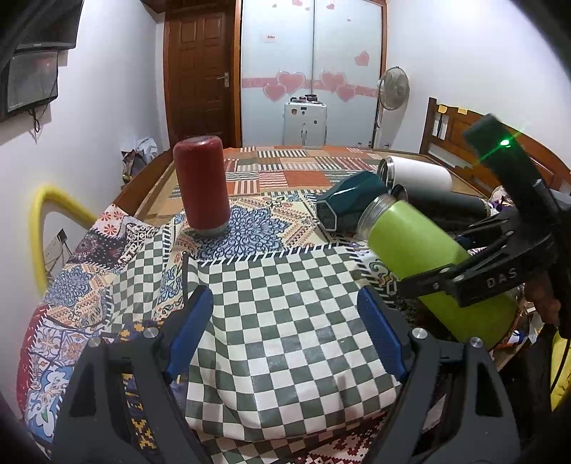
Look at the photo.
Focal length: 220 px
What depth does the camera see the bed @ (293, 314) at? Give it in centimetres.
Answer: 18.3 cm
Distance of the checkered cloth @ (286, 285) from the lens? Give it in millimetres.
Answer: 211 mm
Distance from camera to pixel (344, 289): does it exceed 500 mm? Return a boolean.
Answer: False
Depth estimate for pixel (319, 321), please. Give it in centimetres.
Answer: 17.6 cm
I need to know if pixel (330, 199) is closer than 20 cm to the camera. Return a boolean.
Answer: False
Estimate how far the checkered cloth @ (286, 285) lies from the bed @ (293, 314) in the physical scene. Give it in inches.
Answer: 1.4 in
